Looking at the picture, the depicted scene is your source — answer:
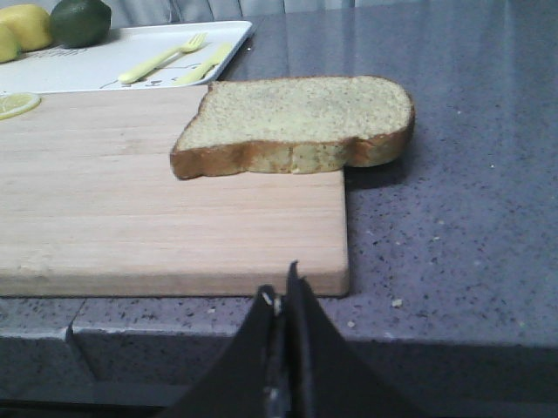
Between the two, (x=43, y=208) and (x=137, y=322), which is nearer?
(x=137, y=322)

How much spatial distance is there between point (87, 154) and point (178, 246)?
13.4 centimetres

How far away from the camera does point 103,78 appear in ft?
1.584

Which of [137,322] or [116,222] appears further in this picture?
[116,222]

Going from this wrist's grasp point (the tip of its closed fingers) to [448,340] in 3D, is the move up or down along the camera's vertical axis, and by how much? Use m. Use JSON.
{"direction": "down", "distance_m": 0.022}

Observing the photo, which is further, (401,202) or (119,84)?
(119,84)

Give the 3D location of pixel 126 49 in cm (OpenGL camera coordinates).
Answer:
(-20.3, 20.3, -58.7)

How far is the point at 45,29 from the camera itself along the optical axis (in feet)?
2.030

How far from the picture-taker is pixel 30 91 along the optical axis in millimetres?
470

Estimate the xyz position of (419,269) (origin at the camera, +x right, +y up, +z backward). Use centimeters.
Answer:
(6.6, -3.2, -19.7)

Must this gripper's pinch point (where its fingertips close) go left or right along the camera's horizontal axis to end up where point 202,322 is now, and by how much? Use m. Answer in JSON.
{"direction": "left", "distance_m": 0.034}

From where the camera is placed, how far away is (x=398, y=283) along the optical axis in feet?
0.626

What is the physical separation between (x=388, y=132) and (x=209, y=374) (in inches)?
7.73

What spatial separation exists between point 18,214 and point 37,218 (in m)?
0.015

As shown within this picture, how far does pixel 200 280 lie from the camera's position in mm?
190

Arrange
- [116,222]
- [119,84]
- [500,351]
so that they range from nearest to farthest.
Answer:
[500,351] → [116,222] → [119,84]

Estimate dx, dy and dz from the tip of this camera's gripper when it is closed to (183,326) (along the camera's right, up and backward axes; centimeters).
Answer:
(-4.2, -2.2, -6.5)

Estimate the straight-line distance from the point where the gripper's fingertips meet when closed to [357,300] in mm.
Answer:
76

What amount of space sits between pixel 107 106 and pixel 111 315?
23.1 centimetres

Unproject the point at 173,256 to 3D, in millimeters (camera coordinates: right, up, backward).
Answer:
(-47, -26, -197)

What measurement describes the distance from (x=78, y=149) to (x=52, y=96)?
13.7 cm

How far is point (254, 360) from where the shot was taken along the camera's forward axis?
0.252 ft

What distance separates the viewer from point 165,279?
0.628ft

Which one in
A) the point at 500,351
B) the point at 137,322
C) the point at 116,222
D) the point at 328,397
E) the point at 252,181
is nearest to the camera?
the point at 328,397

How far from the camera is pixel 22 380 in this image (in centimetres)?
20.3

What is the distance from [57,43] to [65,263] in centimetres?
56.0

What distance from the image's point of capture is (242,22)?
60.6cm
